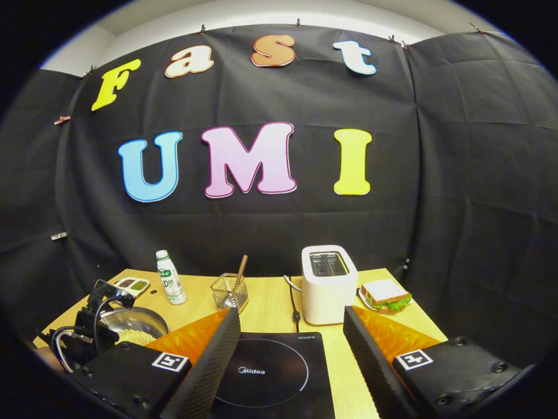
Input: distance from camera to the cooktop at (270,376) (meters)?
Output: ~0.258 meters.
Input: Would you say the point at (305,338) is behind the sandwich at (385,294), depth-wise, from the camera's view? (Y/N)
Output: N.
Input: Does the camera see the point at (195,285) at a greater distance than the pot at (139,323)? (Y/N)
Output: Y.
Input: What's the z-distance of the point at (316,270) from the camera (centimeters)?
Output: ~48.1 centimeters.
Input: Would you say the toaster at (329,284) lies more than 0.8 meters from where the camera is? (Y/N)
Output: N.
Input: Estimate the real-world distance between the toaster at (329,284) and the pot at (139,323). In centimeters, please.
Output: ~51.7 centimeters.
